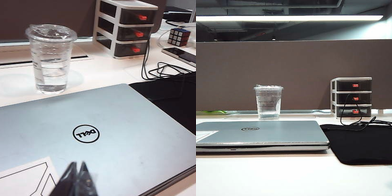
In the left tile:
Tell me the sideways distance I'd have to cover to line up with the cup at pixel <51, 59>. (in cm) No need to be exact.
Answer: Close to 8cm to the left.
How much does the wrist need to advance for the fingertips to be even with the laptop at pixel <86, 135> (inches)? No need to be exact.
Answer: 7in.
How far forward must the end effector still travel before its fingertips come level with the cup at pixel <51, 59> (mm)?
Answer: 307mm ahead.
